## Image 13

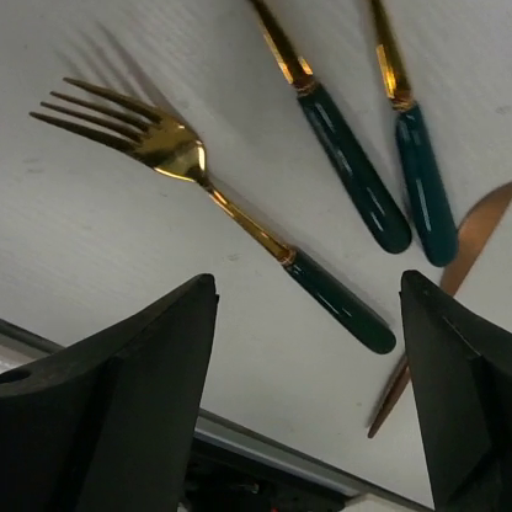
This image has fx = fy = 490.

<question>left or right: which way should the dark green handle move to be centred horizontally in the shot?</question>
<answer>left</answer>
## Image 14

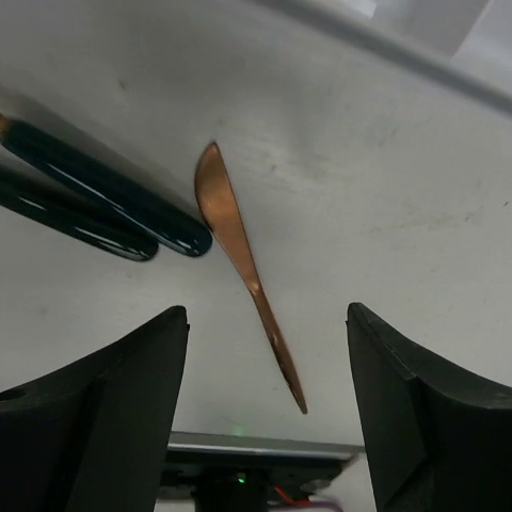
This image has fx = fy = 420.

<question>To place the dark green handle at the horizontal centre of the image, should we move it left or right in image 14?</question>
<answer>right</answer>
